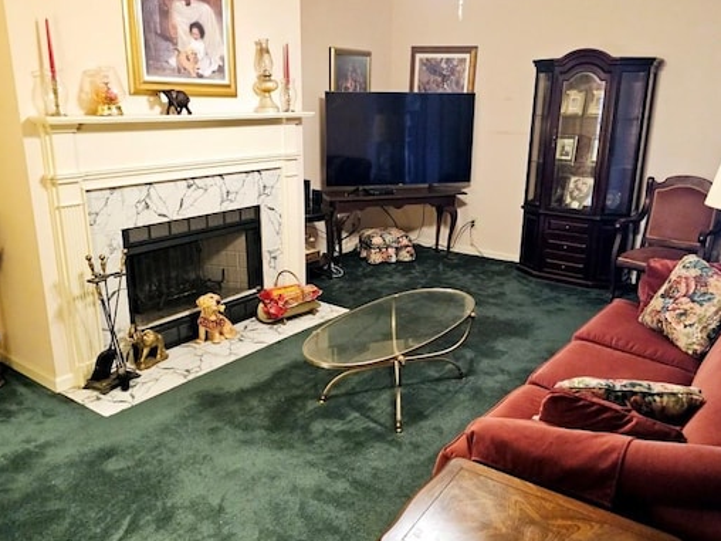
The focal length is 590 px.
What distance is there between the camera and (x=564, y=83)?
4868 millimetres

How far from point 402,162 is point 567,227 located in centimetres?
160

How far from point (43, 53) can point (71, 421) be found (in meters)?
1.78

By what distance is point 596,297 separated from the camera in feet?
15.8

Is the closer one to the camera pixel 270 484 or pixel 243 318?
pixel 270 484

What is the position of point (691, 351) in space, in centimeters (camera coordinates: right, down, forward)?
(153, 37, 270)

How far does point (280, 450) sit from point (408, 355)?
102cm

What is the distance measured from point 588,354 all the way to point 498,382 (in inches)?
28.9

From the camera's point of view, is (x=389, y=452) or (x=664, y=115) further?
(x=664, y=115)

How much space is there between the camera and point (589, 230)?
4909mm

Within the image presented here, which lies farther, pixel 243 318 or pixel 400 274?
pixel 400 274

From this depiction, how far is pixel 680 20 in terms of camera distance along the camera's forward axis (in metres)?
4.54

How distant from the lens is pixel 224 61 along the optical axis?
3.68 m

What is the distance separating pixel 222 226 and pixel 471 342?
184cm

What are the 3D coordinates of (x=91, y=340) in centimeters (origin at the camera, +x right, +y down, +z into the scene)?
(-150, 39, 331)

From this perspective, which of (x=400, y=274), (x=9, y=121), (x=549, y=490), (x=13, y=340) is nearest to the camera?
(x=549, y=490)

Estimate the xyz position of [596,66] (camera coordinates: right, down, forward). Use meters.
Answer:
(1.89, -1.63, 4.67)

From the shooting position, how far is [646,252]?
14.6 feet

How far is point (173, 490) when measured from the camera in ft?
7.92

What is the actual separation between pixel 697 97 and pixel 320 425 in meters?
3.92

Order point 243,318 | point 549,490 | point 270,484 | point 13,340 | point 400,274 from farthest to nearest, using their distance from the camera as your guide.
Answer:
point 400,274 > point 243,318 > point 13,340 > point 270,484 > point 549,490

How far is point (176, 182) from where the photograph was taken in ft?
11.7

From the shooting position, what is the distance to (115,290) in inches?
132
